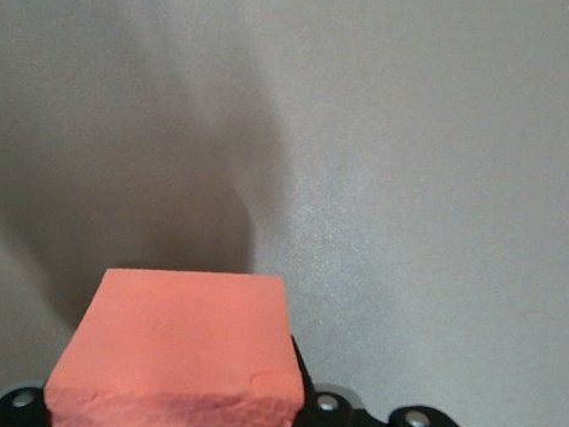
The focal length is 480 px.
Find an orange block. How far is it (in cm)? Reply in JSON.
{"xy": [173, 384], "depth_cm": 11.1}
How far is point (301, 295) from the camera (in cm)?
18.8
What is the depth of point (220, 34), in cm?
15.8
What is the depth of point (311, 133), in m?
0.17
